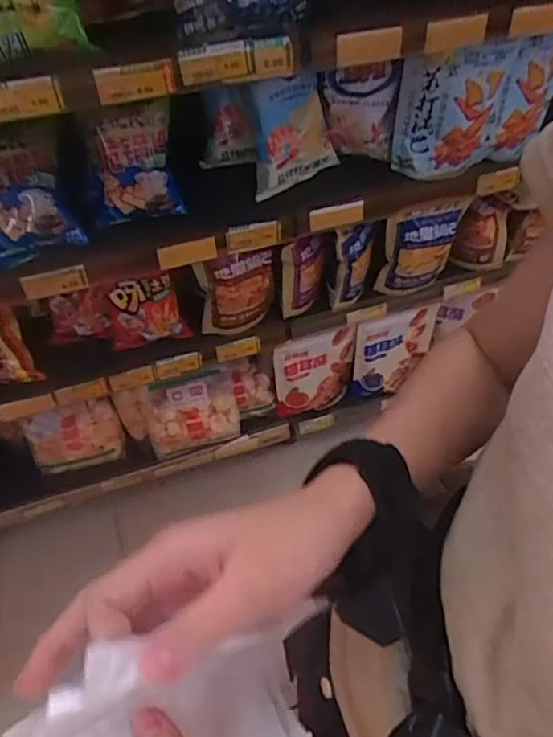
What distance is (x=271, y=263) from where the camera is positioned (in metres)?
1.01

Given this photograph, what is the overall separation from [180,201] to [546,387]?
0.75 metres

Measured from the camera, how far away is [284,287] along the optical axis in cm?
106.7

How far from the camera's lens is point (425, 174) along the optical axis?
95.8cm

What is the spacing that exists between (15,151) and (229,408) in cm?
61.8

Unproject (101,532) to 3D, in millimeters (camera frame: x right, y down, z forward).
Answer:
(-372, 349, 1266)

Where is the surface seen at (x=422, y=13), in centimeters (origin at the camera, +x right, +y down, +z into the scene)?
(19.0, -46.3, 74.8)

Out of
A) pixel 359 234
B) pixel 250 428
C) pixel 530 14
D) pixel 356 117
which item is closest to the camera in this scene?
pixel 530 14

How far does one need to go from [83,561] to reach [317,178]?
898 mm

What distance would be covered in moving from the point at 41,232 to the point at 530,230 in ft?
2.99

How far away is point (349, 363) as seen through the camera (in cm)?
124.0

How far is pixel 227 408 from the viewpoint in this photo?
1.20 m

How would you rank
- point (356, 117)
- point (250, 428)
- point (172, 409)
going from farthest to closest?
1. point (250, 428)
2. point (172, 409)
3. point (356, 117)

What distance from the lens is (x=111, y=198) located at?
2.726 feet

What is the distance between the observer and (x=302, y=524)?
0.25 m

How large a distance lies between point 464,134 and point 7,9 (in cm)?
65.6

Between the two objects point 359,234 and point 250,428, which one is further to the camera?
point 250,428

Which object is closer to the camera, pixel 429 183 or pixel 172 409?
pixel 429 183

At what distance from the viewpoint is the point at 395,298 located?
3.816 ft

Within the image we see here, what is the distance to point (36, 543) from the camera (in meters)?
1.24

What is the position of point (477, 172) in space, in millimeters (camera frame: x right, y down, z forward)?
(342, -334, 986)

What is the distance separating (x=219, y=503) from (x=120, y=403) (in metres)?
0.33

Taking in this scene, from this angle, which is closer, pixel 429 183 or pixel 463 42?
pixel 463 42
